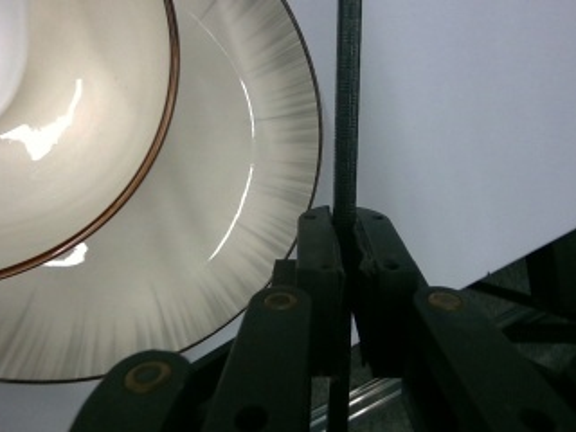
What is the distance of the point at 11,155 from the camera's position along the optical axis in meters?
0.14

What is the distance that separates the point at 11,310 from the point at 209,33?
0.13 metres

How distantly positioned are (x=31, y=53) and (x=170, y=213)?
0.242 ft

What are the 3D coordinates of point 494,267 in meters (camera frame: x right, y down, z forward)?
(0.127, 0.032, 0.235)

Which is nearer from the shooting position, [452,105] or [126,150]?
[126,150]

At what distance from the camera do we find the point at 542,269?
0.62 metres

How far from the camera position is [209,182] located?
17.3cm

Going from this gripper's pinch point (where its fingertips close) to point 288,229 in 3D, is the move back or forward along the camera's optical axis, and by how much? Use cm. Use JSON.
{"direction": "forward", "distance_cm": 5.7}

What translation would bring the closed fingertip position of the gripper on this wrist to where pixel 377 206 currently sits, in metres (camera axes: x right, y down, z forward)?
(0.033, -0.012, 0.094)

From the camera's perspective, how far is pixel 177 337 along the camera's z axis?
0.17 m

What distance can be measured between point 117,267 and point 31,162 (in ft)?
0.17

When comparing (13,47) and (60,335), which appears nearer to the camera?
(13,47)

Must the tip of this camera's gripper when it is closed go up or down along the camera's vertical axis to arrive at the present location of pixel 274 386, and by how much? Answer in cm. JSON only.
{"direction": "down", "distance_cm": 1.6}

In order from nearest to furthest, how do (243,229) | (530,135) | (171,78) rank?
(171,78), (243,229), (530,135)

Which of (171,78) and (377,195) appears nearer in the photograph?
(171,78)

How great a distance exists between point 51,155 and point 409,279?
135 mm

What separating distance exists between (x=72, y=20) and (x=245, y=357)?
0.424 feet

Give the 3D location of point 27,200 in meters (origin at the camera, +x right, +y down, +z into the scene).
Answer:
(-0.093, -0.006, 0.144)

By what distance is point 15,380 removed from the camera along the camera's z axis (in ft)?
0.47

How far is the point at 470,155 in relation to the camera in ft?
0.71

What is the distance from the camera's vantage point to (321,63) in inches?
7.29

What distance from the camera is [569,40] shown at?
0.22 metres

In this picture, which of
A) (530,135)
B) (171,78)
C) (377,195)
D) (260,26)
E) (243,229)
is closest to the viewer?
(171,78)

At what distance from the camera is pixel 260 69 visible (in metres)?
0.16

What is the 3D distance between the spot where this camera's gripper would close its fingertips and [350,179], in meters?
0.02

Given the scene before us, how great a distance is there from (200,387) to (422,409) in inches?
1.49

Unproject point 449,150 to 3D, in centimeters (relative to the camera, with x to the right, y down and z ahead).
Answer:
(8.9, -3.6, 21.2)
